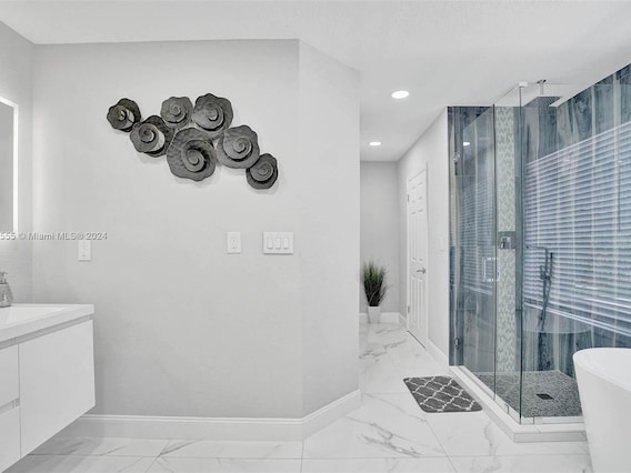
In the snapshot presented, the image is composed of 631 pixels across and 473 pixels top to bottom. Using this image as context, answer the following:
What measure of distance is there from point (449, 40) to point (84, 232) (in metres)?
2.41

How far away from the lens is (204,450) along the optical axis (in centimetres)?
221

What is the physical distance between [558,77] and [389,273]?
3282 millimetres

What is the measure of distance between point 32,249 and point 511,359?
296 centimetres

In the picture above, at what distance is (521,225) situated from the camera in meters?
2.37

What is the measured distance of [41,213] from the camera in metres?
2.40

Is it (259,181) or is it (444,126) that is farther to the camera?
(444,126)

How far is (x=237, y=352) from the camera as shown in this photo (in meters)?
2.35

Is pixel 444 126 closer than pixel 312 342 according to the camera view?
No

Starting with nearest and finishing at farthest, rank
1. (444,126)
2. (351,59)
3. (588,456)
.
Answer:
(588,456) < (351,59) < (444,126)

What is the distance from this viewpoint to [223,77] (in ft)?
7.71

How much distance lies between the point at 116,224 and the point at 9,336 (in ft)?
2.92

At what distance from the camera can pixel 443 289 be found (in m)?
3.58

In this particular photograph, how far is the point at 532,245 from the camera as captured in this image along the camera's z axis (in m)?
2.37

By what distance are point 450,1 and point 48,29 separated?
84.5 inches

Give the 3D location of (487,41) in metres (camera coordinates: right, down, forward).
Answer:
(1.00, -1.14, 2.33)

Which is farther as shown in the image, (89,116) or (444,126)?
(444,126)

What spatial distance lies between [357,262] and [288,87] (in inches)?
47.1

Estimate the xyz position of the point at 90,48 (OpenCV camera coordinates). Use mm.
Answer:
(-1324, -1110, 2385)

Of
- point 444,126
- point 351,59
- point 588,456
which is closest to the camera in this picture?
point 588,456

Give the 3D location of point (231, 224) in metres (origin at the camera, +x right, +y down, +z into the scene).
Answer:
(-0.49, -0.07, 2.35)

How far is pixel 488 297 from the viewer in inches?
109

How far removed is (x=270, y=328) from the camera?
2.35 meters
